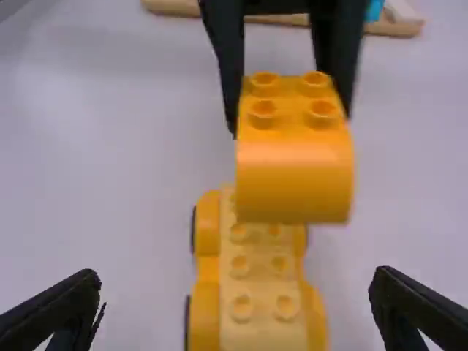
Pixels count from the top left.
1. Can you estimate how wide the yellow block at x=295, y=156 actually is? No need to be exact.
About 31 mm
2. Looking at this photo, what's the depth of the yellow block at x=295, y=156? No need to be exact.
About 77 mm
